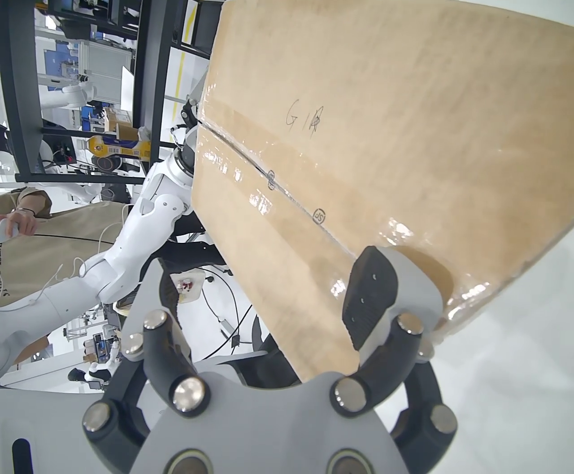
Range to the point at (497, 284)? Answer in a sentence.
It's about 8.0 centimetres away.
The point at (360, 73) vs the point at (449, 203), which is nearer the lens? Answer in a sentence.
I'd say the point at (449, 203).
The point at (413, 87) is how far from the camera? Tell me briefly.
Around 9.2 centimetres.
